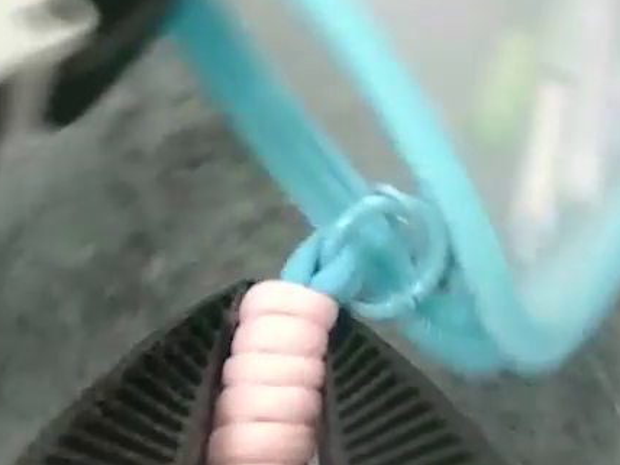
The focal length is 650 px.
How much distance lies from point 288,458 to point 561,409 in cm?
16.3

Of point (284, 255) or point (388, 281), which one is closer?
point (388, 281)

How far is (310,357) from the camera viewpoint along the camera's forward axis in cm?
11.2

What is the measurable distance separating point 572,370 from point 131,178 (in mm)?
171

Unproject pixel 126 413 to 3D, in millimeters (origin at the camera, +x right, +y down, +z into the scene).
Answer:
(-26, 25, 93)

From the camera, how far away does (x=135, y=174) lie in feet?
0.749

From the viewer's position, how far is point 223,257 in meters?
0.227

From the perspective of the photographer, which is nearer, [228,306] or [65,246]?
[228,306]

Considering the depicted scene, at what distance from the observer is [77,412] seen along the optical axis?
0.302ft

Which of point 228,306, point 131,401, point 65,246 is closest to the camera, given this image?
point 131,401

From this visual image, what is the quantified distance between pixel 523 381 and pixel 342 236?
0.136 m

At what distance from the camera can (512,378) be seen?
233 millimetres

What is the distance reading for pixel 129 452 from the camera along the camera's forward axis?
0.286 feet

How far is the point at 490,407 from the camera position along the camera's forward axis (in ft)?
0.758

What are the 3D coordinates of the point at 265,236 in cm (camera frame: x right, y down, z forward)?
(-1.6, 0.1, 23.0)

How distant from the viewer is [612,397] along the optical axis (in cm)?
23.7

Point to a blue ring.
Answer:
[384, 246]

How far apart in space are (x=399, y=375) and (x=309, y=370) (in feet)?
0.049
